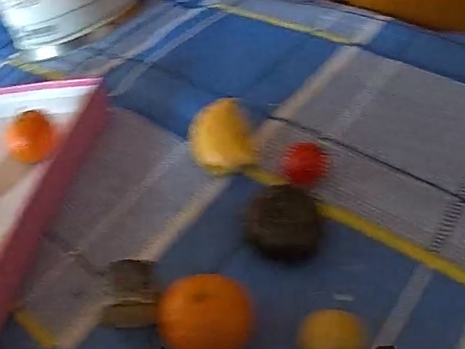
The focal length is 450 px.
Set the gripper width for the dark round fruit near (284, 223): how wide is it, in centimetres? about 3.8 cm
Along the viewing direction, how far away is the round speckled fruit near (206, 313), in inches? about 7.5 in
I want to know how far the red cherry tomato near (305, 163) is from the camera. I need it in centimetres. about 25.3 cm
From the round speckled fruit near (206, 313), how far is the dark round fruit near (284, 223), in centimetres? about 6.4 cm
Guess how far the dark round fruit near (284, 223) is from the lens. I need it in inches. about 9.0 in
